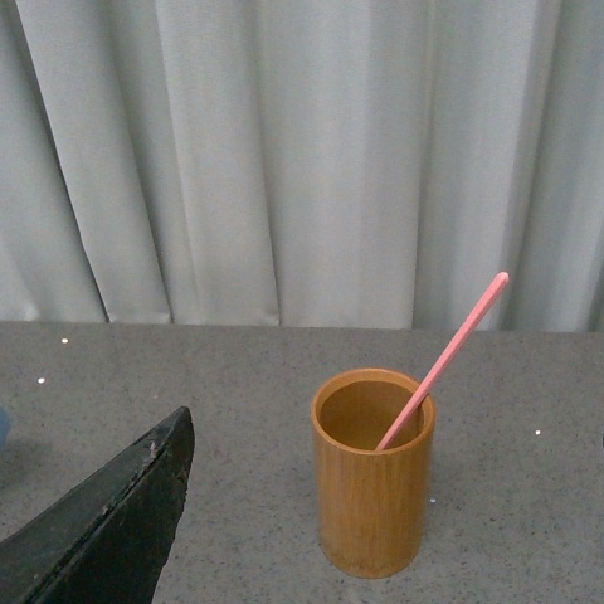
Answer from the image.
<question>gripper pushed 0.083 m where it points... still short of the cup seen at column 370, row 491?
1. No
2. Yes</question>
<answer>2</answer>
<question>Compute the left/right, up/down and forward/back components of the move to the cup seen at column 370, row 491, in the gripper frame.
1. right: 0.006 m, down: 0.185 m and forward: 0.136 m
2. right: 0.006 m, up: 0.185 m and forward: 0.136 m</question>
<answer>1</answer>
